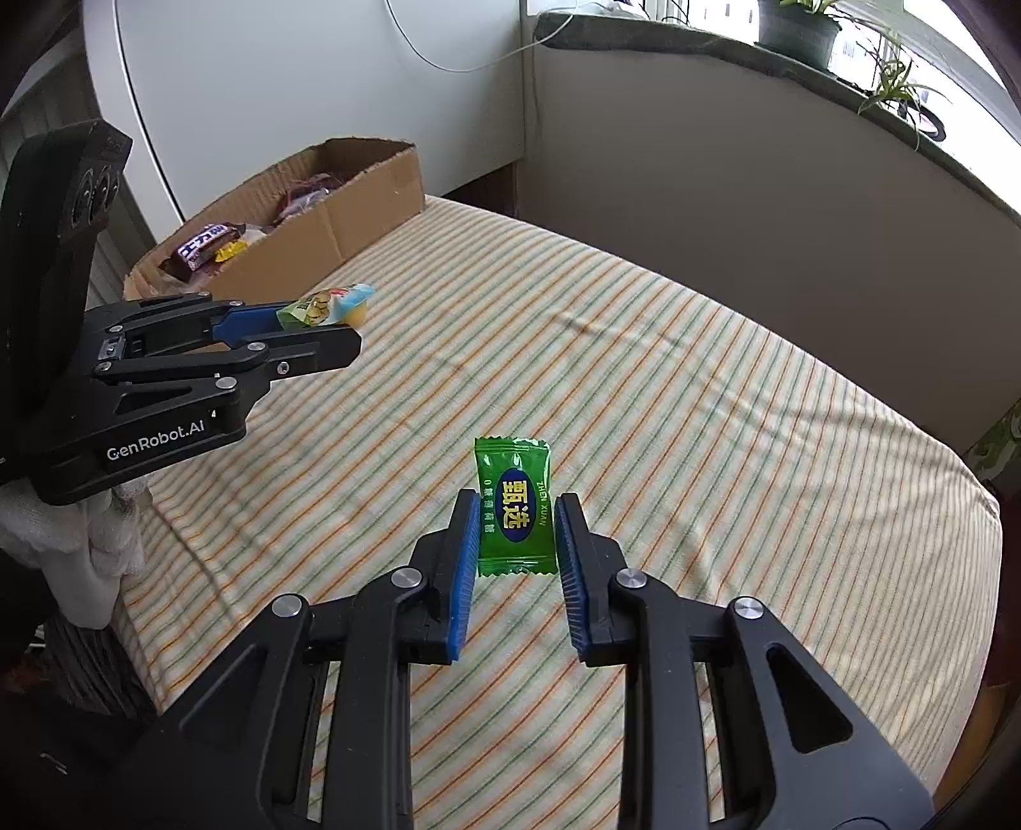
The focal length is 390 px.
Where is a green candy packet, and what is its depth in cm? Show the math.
Pixel: (512, 465)
Opposite edges: (514, 438), (517, 572)
Size in pixels = sqrt((517 - 514)^2 + (572 - 438)^2) = 134 px
Physical size: about 4.3 cm
Distance = focal length * physical size / size in pixels = 390 * 4.3 / 134 = 12.5 cm
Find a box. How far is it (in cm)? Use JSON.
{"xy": [381, 194], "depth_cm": 26.4}
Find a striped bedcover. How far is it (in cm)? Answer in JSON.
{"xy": [735, 468], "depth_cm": 16.8}
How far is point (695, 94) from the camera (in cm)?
40.0
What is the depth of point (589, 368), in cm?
20.6
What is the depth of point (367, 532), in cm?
15.9
